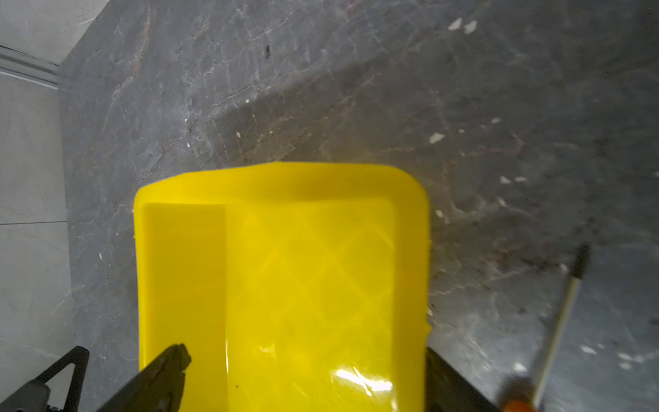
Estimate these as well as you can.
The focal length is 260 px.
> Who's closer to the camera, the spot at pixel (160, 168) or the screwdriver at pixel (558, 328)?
The screwdriver at pixel (558, 328)
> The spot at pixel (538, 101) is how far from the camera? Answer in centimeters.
Approx. 12.6 centimeters
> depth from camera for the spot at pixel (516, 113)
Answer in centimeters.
Approx. 12.9 centimeters
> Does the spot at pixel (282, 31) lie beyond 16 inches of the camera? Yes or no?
No
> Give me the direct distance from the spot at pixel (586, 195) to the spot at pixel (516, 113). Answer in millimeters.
Approx. 43 millimeters
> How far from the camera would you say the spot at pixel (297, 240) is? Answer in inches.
Approx. 7.3 inches
